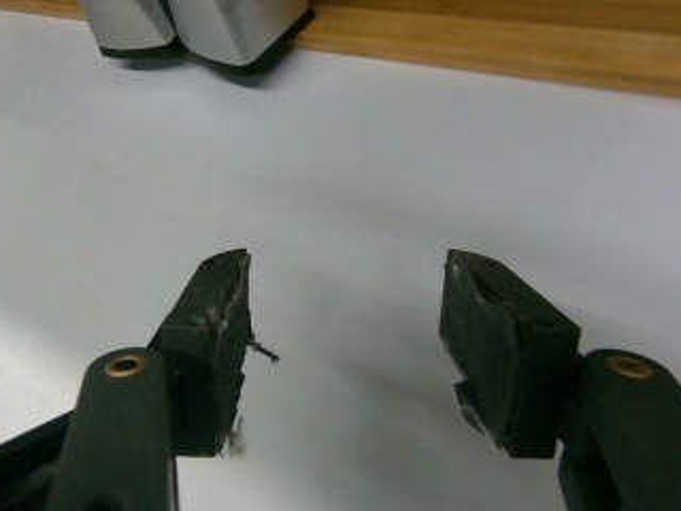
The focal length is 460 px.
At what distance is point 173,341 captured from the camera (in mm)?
70

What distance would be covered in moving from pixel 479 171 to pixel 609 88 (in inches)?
2.28

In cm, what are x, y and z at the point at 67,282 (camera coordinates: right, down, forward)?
(-11.5, 1.1, 18.5)

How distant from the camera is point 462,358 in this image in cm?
9.2

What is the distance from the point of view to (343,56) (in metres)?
0.21

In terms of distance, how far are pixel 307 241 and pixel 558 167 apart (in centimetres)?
9.3

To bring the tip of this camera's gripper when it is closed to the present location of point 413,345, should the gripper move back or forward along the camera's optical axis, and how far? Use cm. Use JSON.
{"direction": "forward", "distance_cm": 3.6}

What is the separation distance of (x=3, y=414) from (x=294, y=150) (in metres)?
0.15

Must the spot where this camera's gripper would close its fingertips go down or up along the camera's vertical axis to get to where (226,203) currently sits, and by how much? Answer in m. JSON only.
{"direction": "up", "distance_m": 0.028}

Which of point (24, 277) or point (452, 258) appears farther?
point (24, 277)

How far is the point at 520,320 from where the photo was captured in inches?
2.90

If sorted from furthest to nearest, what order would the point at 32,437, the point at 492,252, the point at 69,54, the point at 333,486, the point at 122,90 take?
the point at 69,54, the point at 122,90, the point at 492,252, the point at 333,486, the point at 32,437

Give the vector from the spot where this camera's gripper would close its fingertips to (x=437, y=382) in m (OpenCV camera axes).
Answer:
(0.029, 0.032, 0.030)

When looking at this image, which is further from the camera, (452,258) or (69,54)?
(69,54)

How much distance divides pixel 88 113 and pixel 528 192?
0.709ft

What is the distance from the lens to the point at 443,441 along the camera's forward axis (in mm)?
135

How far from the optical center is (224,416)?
0.08m

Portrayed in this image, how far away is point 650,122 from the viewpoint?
170 millimetres

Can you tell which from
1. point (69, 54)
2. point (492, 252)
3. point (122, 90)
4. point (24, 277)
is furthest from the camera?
point (69, 54)

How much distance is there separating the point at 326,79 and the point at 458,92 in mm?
59

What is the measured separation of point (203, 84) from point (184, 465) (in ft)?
0.57

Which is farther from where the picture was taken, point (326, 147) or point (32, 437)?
point (326, 147)

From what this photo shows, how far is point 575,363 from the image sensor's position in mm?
72

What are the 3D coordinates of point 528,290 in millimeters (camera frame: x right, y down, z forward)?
(32, 6, 82)

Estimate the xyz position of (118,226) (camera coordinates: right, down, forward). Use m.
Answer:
(-0.097, -0.013, 0.194)

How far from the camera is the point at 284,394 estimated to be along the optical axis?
14.9cm

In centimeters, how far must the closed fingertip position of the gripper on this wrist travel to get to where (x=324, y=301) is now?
5.0
